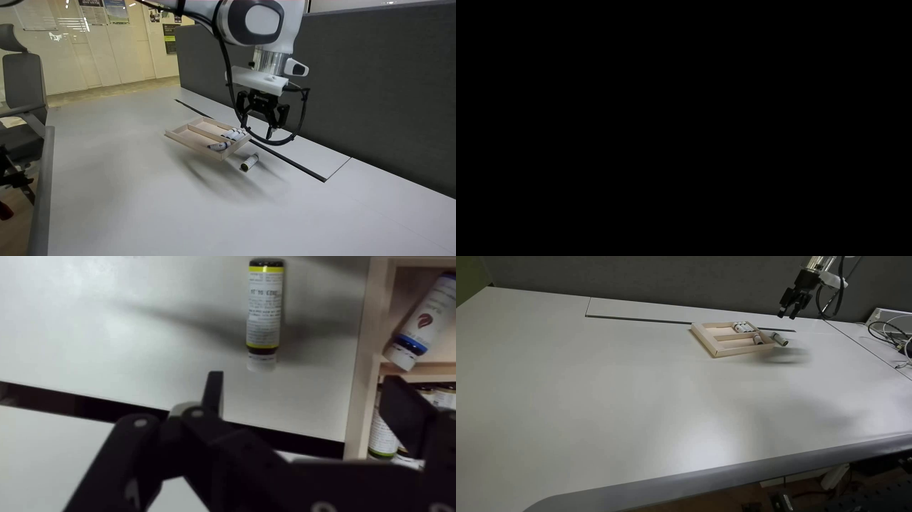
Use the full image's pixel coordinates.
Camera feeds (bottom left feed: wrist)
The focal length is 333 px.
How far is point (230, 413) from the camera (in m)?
0.27
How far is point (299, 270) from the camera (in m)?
0.24
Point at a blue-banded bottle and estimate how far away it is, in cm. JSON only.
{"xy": [434, 315], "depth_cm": 24.1}
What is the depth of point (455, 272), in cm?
23.9
